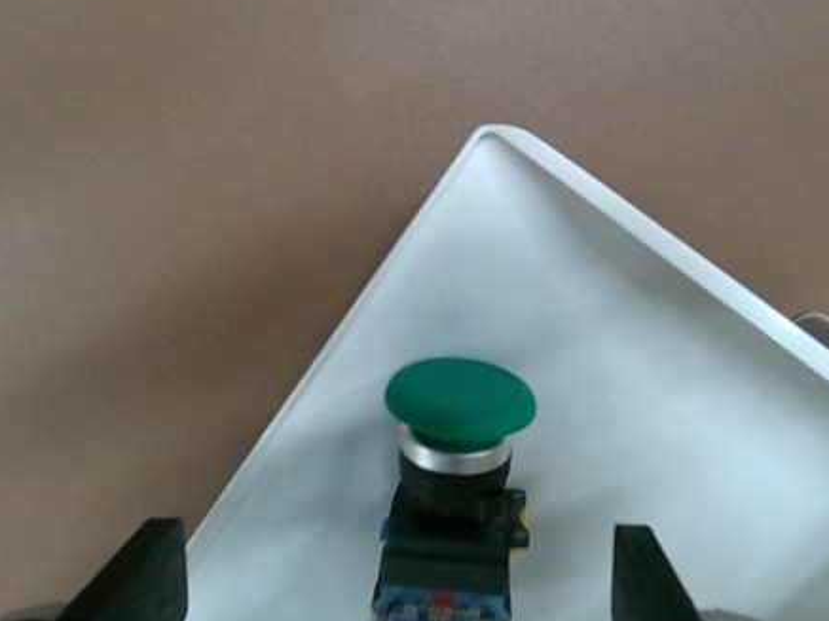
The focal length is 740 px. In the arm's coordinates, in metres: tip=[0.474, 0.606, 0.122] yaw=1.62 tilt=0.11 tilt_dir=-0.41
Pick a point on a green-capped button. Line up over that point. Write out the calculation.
Green-capped button: pixel (463, 405)
Where the gripper would land: (419, 471)
Error right in the picture: about 0.012 m
Error up in the picture: about 0.018 m
Picture right, in the arm's axes = (cos(yaw), sin(yaw)) = (cos(1.62), sin(1.62)) = (-0.049, 0.999)
Picture up, in the arm's axes = (-sin(yaw), cos(yaw)) = (-0.999, -0.049)
Move = error right * picture right + error up * picture up = 0.012 * (-0.049, 0.999) + 0.018 * (-0.999, -0.049) = (-0.019, 0.011) m
Target = tip + move = (0.474, 0.606) + (-0.019, 0.011) = (0.455, 0.617) m
Distance to move = sqrt((-0.019)^2 + 0.011^2) = 0.022 m
Lined up before the move (within 0.02 m)? 0.022 >= 0.02, so no
